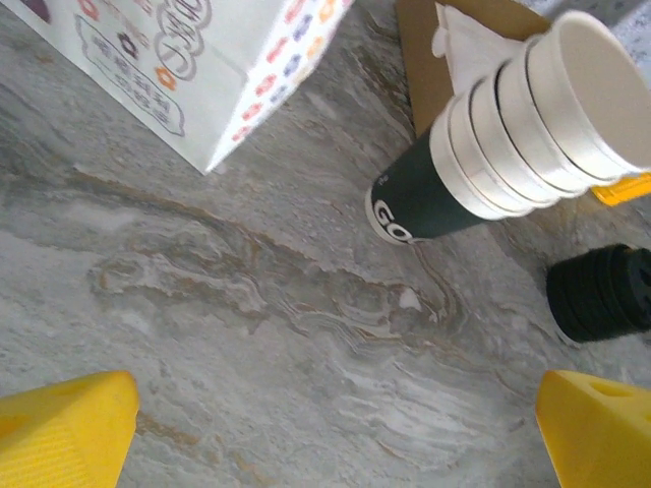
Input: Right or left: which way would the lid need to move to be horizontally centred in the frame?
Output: left
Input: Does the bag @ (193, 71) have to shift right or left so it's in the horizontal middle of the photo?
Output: right
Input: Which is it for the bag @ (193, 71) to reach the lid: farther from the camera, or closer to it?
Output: farther
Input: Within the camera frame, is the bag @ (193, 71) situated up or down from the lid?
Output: up
